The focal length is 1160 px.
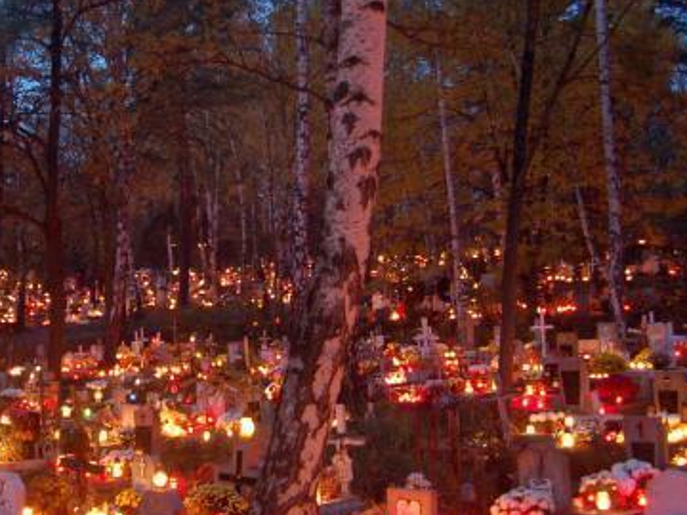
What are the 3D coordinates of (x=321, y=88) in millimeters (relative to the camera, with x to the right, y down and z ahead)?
(-555, -4239, 29181)

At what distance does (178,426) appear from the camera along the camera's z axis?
62.1 ft

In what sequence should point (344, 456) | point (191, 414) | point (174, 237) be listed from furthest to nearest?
point (174, 237)
point (191, 414)
point (344, 456)

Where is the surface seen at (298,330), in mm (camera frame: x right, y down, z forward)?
(-285, 466, 7349)

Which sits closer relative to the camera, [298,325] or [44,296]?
[298,325]

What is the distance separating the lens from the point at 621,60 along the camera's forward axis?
28.7m

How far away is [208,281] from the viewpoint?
50775 millimetres

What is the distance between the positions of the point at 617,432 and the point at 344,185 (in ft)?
34.4

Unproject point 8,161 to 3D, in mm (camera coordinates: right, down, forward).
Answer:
(-8873, -2558, 30349)

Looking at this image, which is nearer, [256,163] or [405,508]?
[405,508]

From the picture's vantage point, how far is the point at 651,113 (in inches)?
1509

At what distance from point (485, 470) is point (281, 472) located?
7.31 m

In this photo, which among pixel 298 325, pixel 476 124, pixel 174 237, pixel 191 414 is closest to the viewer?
pixel 298 325

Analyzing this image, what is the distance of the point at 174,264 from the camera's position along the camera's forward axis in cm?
6545

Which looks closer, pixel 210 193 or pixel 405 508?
pixel 405 508

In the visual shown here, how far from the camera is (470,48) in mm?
13957

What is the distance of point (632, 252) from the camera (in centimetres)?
4502

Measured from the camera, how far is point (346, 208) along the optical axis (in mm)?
7341

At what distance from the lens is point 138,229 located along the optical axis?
56931 millimetres

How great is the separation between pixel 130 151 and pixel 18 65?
420cm

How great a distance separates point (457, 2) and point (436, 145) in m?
6.94

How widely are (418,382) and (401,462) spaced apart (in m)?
6.53

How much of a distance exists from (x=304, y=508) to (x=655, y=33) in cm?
2512
